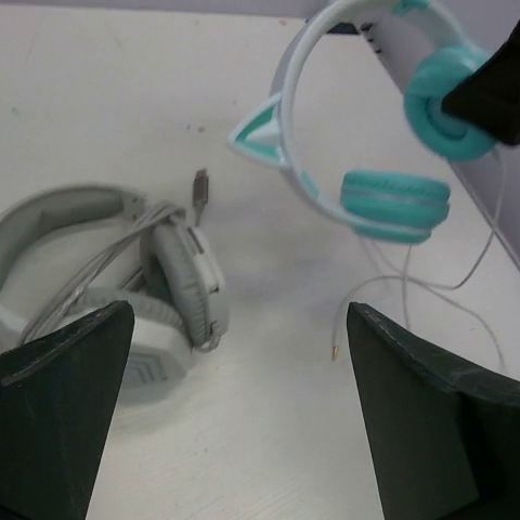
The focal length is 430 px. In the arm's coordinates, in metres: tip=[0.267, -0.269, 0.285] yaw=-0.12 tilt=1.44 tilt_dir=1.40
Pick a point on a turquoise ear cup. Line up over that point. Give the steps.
Turquoise ear cup: at (404, 205)
Where the gripper would land: (136, 431)
Offset right in the picture ~ 0.155 m
Offset up in the picture ~ 0.146 m
Picture right, in the arm's axes = (cos(yaw), sin(yaw)) = (cos(-0.12), sin(-0.12)) = (0.993, -0.120)
Picture up, in the arm's axes = (-sin(yaw), cos(yaw)) = (0.120, 0.993)
Move = offset right * picture right + offset up * picture up = 0.155 * (0.993, -0.120) + 0.146 * (0.120, 0.993) = (0.171, 0.126) m
Target = tip + move = (0.267, -0.269) + (0.171, 0.126) = (0.438, -0.143) m
Distance to move = sqrt(0.171**2 + 0.126**2) = 0.212 m
Lined up already (within 0.02 m)? 0.212 >= 0.02, so no
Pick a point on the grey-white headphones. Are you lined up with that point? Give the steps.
Grey-white headphones: at (182, 313)
Where the gripper would land: (136, 431)
Offset right in the picture ~ 0.012 m
Offset up in the picture ~ 0.074 m
Picture right, in the arm's axes = (cos(yaw), sin(yaw)) = (cos(-0.12), sin(-0.12)) = (0.993, -0.120)
Picture up, in the arm's axes = (-sin(yaw), cos(yaw)) = (0.120, 0.993)
Move = offset right * picture right + offset up * picture up = 0.012 * (0.993, -0.120) + 0.074 * (0.120, 0.993) = (0.021, 0.072) m
Target = tip + move = (0.267, -0.269) + (0.021, 0.072) = (0.288, -0.197) m
Distance to move = sqrt(0.021**2 + 0.072**2) = 0.075 m
Lined up (within 0.02 m)? 0.075 >= 0.02, so no
